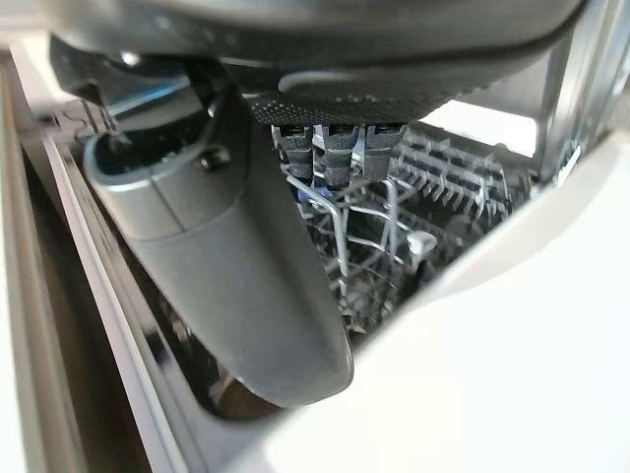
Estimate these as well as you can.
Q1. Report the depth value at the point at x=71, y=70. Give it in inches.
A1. That's 1.9 in.

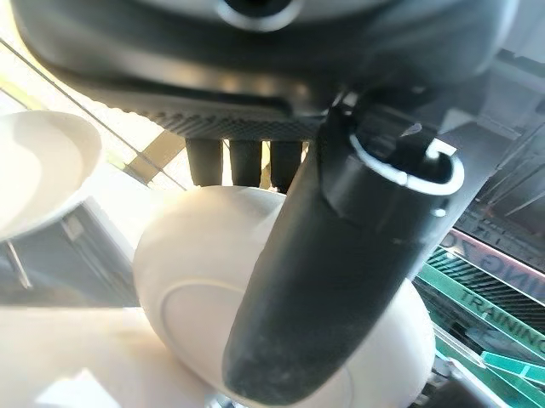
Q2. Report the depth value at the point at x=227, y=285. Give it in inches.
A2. That's 4.2 in.

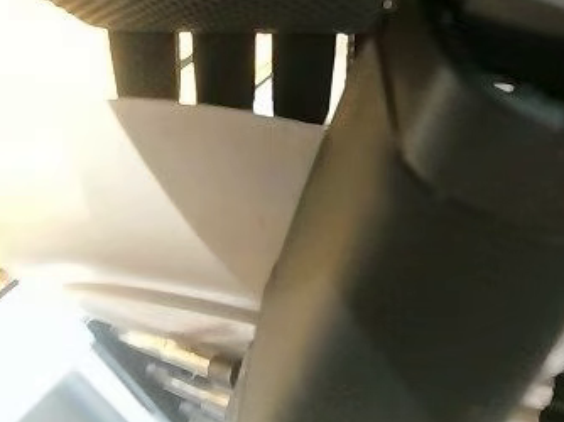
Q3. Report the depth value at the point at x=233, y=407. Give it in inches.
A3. That's 3.5 in.

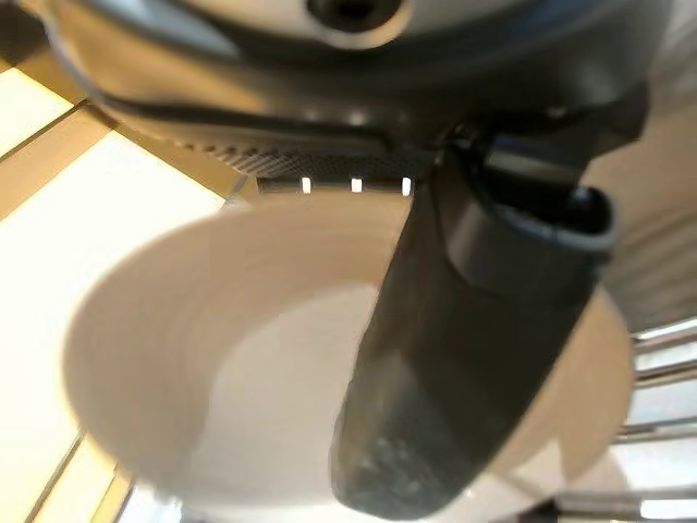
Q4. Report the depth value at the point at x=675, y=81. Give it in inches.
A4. That's 4.8 in.

